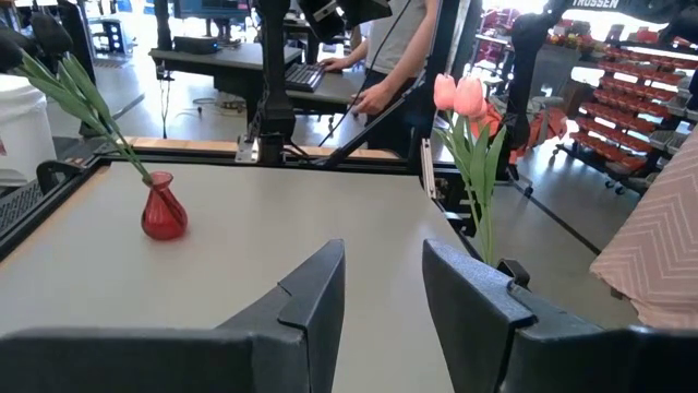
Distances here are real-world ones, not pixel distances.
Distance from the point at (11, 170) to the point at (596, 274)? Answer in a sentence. The direct distance between the point at (596, 274) and the point at (11, 170) works out to 11.5 feet.
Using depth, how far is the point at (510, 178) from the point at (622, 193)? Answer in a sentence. The 3D distance between the point at (510, 178) and the point at (622, 193) comes to 9.8 feet.
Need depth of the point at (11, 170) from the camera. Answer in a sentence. In this image, the depth of the point at (11, 170) is roughly 6.7 feet.
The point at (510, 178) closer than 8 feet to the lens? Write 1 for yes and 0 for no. 1
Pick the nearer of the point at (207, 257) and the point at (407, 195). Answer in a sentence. Of the point at (207, 257) and the point at (407, 195), the camera is closer to the point at (207, 257).
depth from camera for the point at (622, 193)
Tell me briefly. The scene depth at the point at (622, 193) is 10.5 feet.
